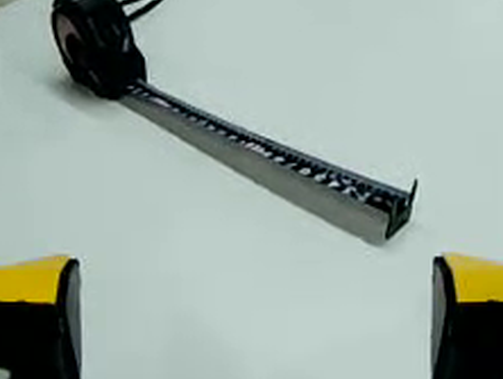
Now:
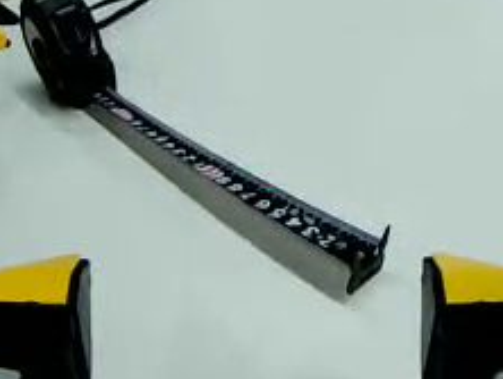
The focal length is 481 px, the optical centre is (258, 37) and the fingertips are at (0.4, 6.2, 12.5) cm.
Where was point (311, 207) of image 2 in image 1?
[347, 171]
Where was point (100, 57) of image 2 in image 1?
[132, 52]
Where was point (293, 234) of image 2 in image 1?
[334, 194]
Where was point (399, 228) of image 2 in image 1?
[423, 184]
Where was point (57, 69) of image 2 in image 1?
[90, 62]
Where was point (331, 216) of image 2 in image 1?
[366, 177]
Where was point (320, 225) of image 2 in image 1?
[357, 185]
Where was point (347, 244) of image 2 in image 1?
[382, 198]
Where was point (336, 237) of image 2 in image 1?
[371, 193]
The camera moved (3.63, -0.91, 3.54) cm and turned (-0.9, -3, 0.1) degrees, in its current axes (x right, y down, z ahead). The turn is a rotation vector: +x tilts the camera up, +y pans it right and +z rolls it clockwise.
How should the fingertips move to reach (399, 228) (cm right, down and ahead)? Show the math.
In image 1: (423, 184)
Lens distortion: significant, but it mostly cancels in the depth
With the camera's turn undone = (423, 184) rotated by (0.9, 3, -0.1) degrees = (451, 178)
Parallax in x = 451 - 399 = 52 px
Pixels from centre = 451 - 258 = 193 px
Depth = (focal length * move right - pixels from centre * move ahead) / parallax = (481 * 3.63 - 193 * 3.54) / 52 = (1746.03 - 683.22) / 52 = 1062.81 / 52 = 20.4 cm
Right of the camera ≈ 6.5 cm
Down from the camera ≈ 8.8 cm
Offset = (right, down, depth) - fingertips = (6.5, 8.8, 20.4) - (0.4, 6.2, 12.5) = (6.1, 2.6, 7.9) cm
Between the fingers? no
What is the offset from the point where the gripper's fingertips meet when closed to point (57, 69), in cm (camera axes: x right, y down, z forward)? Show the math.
In image 1: (90, 62)
Lens distortion: too large to triangulate
Estimated depth ≈ 33.3 cm
Right of the camera ≈ -14.9 cm
Down from the camera ≈ 2.3 cm
Offset = (right, down, depth) - fingertips = (-14.9, 2.3, 33.3) - (0.4, 6.2, 12.5) = (-15.3, -3.9, 20.8) cm
Between the fingers? no
